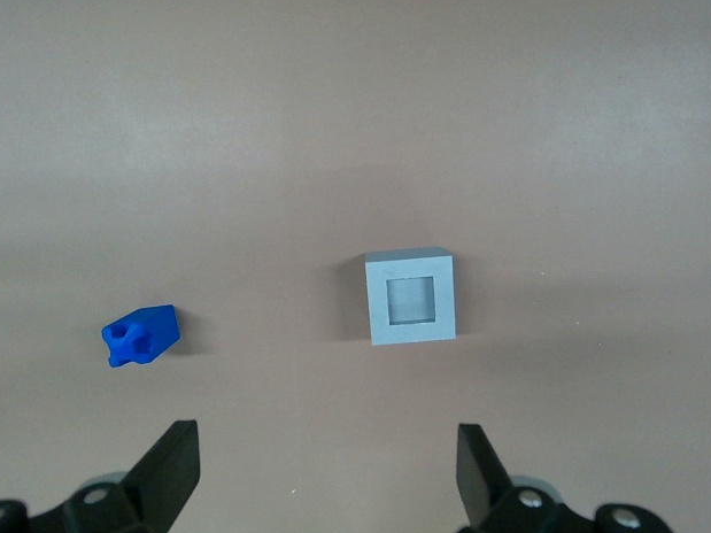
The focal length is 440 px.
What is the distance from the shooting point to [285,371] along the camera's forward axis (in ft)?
1.846

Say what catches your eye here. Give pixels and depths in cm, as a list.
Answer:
- blue block (141, 334): 47.4 cm

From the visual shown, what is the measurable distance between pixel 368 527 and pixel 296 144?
51.3cm

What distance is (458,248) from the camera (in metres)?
0.535

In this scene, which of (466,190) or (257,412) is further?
(257,412)

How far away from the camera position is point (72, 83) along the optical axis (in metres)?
0.509

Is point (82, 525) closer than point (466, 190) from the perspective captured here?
Yes

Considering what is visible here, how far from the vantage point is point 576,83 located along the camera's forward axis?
0.504m

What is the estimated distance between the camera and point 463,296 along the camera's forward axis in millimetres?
545

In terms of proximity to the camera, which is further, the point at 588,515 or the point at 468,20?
the point at 588,515

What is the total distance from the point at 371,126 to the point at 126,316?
0.356 meters

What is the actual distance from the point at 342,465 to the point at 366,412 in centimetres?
8.2

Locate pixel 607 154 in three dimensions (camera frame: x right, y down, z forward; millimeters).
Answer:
(298, -133, 515)

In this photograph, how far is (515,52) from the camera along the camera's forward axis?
499mm

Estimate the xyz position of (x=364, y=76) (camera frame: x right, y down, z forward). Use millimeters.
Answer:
(11, -217, 505)

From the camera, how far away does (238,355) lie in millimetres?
560

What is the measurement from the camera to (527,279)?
1.772ft

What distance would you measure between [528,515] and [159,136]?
1.780 feet
